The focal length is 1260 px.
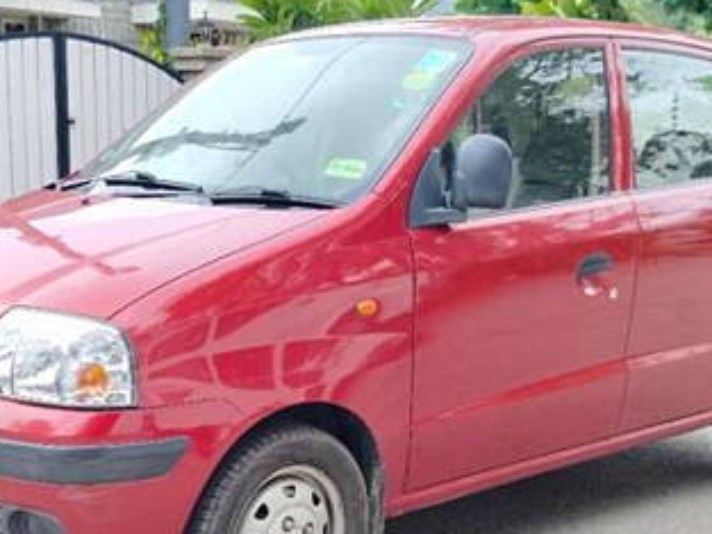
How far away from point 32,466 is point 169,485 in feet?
1.17

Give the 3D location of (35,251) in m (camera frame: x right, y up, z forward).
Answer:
(-0.94, 0.05, 3.64)

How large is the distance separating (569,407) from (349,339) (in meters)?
1.11

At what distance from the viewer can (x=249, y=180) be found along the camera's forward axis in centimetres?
407

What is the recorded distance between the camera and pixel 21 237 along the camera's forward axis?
12.4 feet

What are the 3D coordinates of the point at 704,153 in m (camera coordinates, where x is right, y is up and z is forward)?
(1.38, 0.45, 5.06)

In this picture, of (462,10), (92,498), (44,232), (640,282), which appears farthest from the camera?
(462,10)

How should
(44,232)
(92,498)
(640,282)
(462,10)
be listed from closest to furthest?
1. (92,498)
2. (44,232)
3. (640,282)
4. (462,10)

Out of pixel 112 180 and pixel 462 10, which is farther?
pixel 462 10

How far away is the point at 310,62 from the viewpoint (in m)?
4.56

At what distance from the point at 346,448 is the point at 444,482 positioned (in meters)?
0.47

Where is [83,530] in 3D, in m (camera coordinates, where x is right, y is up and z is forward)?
(-0.72, -0.69, 3.25)

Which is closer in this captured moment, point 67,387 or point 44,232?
point 67,387

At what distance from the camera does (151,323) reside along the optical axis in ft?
10.7

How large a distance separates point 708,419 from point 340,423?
196cm

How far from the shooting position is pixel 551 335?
429cm

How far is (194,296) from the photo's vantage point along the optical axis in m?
3.35

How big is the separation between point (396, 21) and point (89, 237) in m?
1.63

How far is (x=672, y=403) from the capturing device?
486 cm

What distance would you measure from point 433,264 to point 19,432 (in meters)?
1.37

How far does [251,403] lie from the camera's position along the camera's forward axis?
3427mm

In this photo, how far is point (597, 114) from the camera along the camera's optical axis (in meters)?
4.62

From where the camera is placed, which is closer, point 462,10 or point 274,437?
point 274,437
